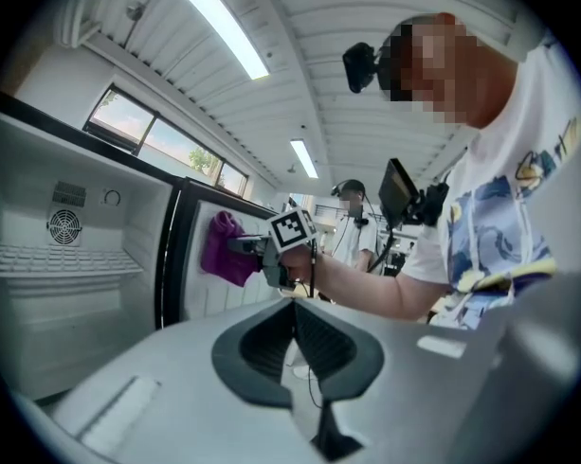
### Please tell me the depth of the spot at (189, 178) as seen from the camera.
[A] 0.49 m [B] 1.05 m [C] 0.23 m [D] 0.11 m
C

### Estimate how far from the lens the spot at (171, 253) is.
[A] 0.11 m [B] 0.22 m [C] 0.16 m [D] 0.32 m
B

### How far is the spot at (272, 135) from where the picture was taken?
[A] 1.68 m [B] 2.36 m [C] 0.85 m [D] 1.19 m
B

